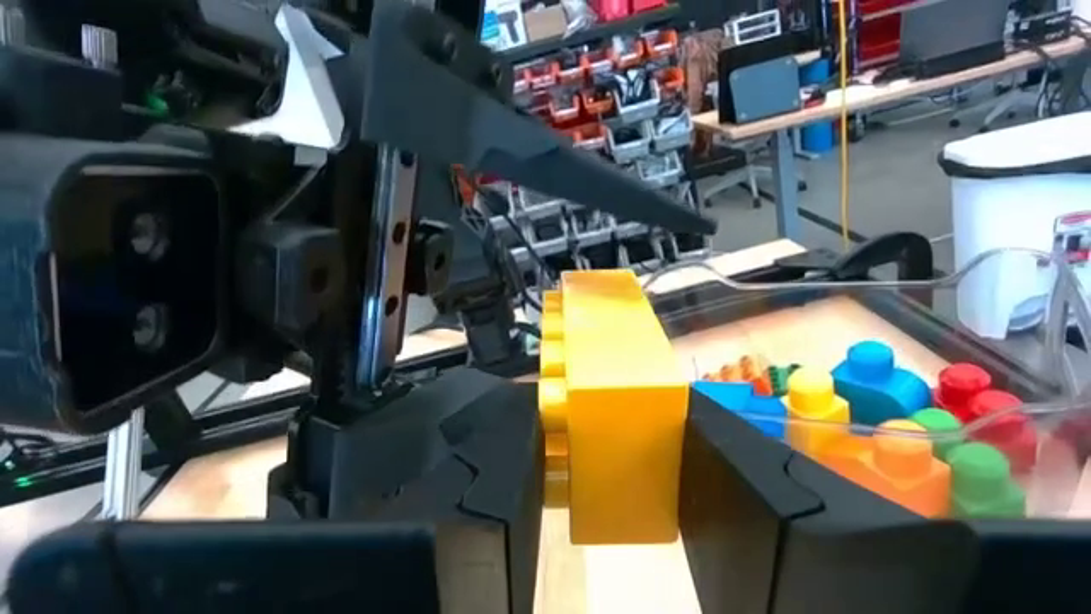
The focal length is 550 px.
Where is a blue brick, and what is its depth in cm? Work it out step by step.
Position in the image: (883, 391)
Opposite edges: (851, 414), (898, 367)
Size in the image = √((898 − 851)² + (414 − 367)²) = 66 px
Actual size ≈ 4.3 cm
Depth = focal length × actual size ÷ size in the image = 550 × 4.3 ÷ 66 = 35.8 cm
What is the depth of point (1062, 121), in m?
1.608
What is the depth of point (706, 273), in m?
0.658
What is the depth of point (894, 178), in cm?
320.6
